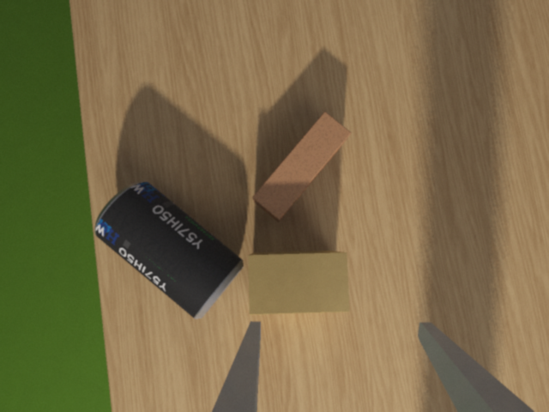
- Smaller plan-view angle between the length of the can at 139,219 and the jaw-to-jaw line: 39°
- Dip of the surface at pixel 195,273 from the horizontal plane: 5°
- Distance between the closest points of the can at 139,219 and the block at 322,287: 0.7 centimetres
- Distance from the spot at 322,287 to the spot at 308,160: 11.4 centimetres
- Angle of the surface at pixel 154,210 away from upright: 52°
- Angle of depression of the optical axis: 84°
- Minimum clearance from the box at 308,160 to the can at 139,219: 4.8 centimetres
